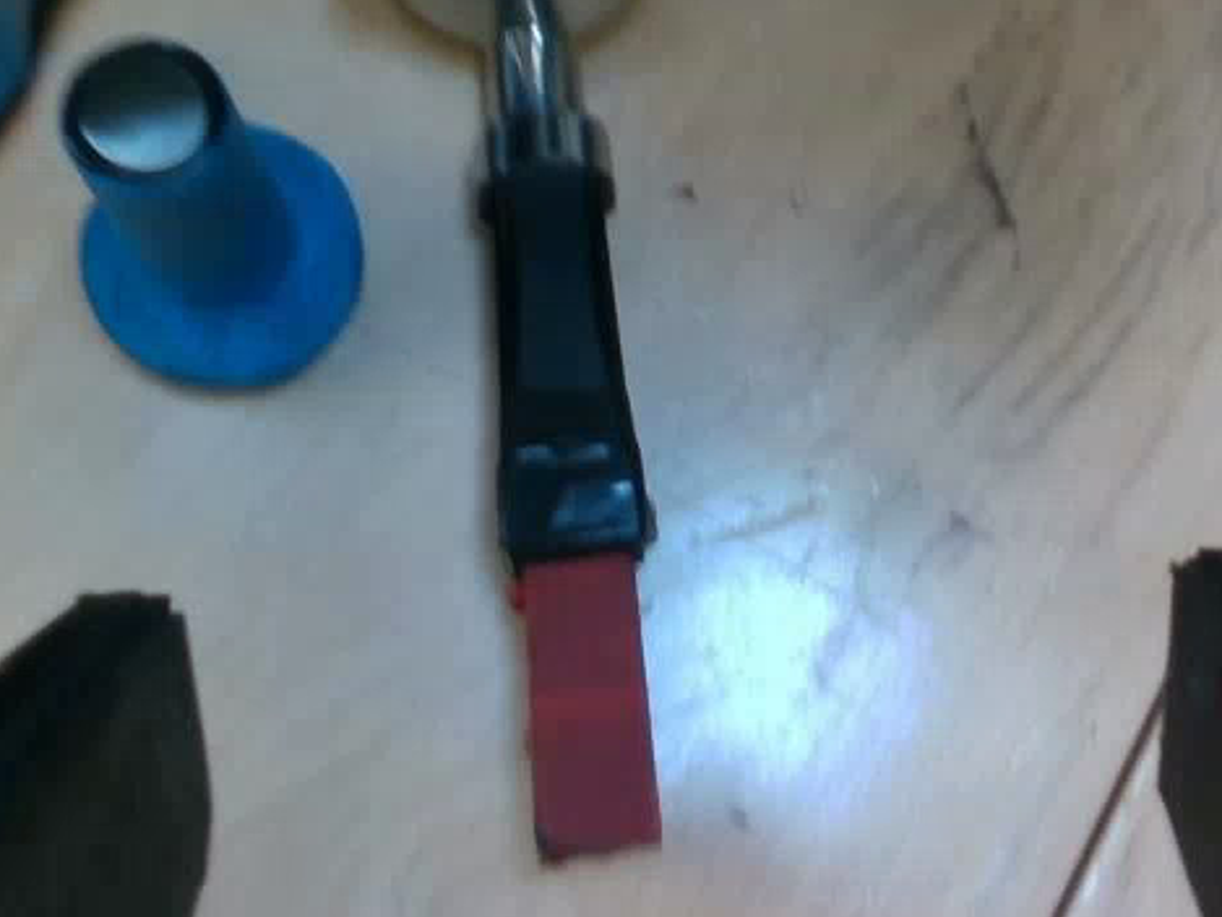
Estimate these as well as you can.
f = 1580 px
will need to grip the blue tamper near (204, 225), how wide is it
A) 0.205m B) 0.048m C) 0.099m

B

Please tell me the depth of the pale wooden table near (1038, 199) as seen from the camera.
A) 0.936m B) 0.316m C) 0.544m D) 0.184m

B

